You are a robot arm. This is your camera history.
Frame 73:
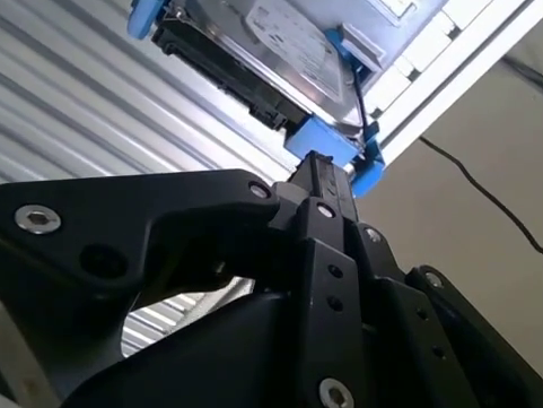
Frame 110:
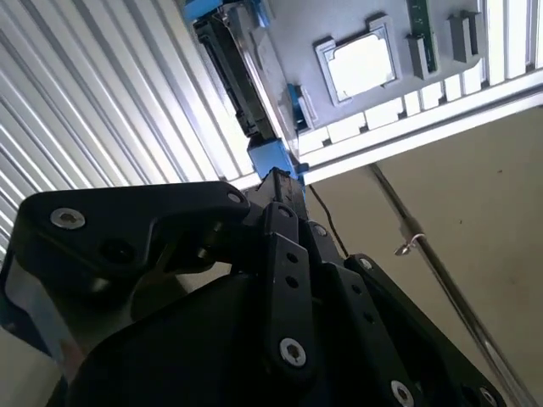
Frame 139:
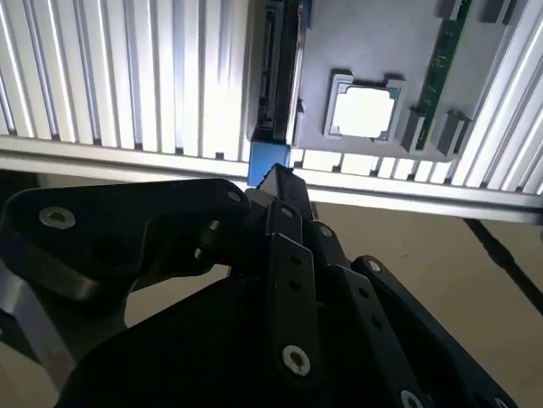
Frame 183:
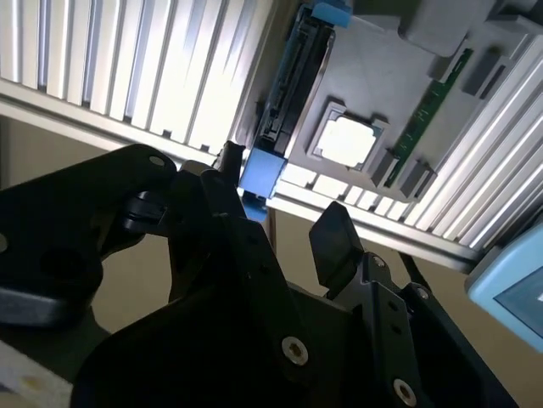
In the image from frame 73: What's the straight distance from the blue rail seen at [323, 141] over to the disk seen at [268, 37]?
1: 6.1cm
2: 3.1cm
1
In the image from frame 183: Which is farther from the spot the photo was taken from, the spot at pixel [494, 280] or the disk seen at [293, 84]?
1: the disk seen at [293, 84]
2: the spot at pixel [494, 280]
2
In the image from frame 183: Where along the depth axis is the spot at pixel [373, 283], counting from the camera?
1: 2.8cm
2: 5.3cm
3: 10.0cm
3
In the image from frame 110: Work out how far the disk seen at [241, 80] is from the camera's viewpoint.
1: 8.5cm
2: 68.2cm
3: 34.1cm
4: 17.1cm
4
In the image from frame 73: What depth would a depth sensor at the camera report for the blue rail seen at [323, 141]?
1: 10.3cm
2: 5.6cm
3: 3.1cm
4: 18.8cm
4
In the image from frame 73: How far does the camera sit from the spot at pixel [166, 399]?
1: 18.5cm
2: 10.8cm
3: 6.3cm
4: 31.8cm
3
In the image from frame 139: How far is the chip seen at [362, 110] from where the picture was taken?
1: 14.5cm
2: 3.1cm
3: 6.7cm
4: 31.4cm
4
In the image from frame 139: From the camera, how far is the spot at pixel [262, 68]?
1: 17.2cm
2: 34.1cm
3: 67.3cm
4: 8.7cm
1
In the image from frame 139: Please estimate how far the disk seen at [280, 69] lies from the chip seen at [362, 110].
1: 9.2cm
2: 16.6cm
2
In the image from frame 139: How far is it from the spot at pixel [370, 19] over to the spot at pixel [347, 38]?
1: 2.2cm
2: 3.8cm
1
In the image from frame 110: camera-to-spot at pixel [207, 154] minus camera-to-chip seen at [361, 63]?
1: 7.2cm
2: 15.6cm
1
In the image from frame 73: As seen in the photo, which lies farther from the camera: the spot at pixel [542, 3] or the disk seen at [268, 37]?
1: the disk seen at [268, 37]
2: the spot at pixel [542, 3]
2
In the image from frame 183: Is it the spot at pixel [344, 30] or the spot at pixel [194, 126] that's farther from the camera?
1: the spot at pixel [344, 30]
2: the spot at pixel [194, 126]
2
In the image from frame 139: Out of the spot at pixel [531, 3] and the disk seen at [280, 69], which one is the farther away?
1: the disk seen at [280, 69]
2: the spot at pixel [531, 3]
2
